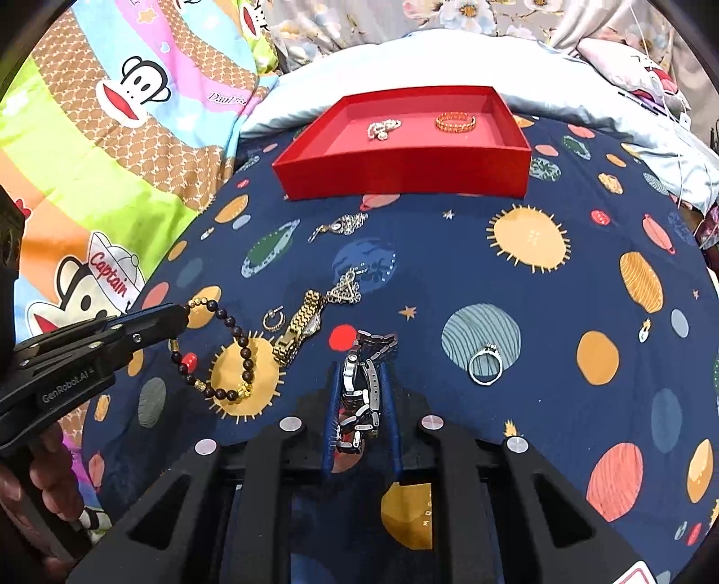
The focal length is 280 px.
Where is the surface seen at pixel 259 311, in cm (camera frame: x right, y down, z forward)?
(-8.1, 0.7, 21.0)

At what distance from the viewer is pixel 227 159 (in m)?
0.446

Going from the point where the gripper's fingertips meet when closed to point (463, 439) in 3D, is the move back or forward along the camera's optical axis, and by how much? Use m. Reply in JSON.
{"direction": "back", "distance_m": 0.059}

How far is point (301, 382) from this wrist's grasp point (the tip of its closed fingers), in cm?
5.7

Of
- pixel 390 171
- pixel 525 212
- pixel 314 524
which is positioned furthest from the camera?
pixel 390 171

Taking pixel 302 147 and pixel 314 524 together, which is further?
pixel 302 147

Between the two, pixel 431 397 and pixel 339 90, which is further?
pixel 339 90

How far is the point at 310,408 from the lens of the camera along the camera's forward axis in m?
0.089

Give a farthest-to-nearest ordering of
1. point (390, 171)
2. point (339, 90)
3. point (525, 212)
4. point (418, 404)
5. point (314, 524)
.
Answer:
1. point (339, 90)
2. point (390, 171)
3. point (525, 212)
4. point (314, 524)
5. point (418, 404)

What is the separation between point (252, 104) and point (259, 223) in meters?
0.493

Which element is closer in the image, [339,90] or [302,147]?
[302,147]

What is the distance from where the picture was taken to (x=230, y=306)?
0.727 ft

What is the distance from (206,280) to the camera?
253mm

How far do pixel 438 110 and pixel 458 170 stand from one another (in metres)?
0.235

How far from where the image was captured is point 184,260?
29.1 cm

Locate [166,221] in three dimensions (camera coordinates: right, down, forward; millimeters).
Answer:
(-325, -136, 368)

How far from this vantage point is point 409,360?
15.9 cm

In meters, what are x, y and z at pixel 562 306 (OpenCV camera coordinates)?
(0.132, 0.002, 0.148)

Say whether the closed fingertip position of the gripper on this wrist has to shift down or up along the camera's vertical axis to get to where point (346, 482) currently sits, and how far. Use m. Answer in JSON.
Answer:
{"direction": "down", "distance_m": 0.060}

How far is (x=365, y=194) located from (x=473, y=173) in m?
0.104

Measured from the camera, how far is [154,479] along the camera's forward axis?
0.143m

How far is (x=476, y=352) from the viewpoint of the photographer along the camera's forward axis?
0.493 feet

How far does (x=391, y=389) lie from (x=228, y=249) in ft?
0.802

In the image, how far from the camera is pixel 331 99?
1.314 feet

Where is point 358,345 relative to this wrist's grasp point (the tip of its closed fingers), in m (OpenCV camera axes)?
(-0.002, -0.015, 0.009)

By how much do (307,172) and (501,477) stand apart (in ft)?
0.887

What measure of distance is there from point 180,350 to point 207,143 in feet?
1.494
